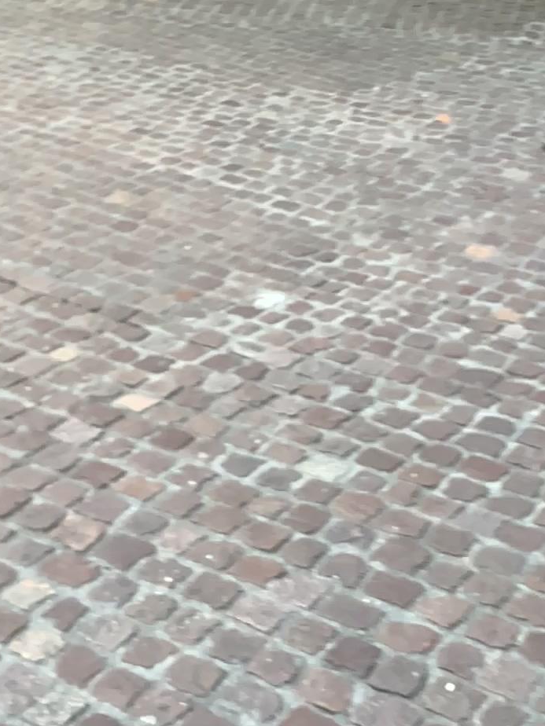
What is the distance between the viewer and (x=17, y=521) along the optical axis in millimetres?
2683

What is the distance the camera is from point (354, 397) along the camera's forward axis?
3219 mm

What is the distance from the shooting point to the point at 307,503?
109 inches

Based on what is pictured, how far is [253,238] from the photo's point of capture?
4.26 m

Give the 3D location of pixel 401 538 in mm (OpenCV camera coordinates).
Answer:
(269, 368, 2635)

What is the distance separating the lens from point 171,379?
130 inches

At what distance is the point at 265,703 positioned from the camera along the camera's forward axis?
85.5 inches

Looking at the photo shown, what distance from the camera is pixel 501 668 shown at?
226cm

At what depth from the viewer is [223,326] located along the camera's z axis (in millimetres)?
3618

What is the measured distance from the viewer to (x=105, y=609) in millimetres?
2413
